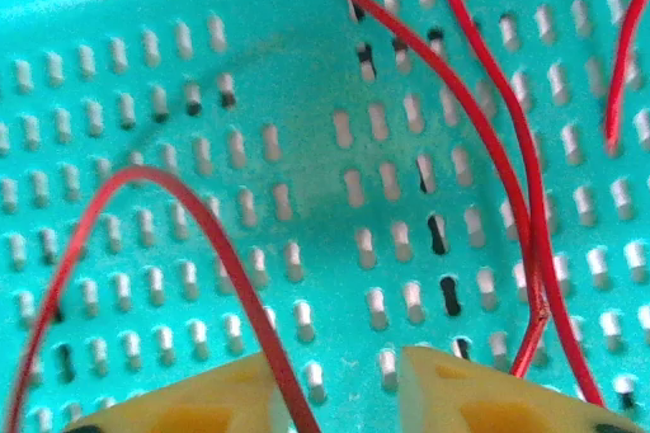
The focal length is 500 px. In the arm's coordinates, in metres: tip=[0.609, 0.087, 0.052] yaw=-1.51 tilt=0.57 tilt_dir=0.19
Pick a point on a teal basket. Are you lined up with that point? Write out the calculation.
Teal basket: pixel (117, 69)
Spot straight below the gripper: (353, 342)
Error right in the picture ≈ -0.059 m
Error up in the picture ≈ 0.070 m
Picture right, in the arm's axes = (cos(yaw), sin(yaw)) = (cos(-1.51), sin(-1.51)) = (0.061, -0.998)
Picture up, in the arm's axes = (-sin(yaw), cos(yaw)) = (0.998, 0.061)
Move = error right × picture right + error up × picture up = -0.059 × (0.061, -0.998) + 0.070 × (0.998, 0.061) = (0.066, 0.063) m
Target = tip + move = (0.609, 0.087) + (0.066, 0.063) = (0.675, 0.150) m
Length of the move = √(0.066² + 0.063²) = 0.091 m
Lined up (within 0.02 m)? 0.091 ≥ 0.02, so no
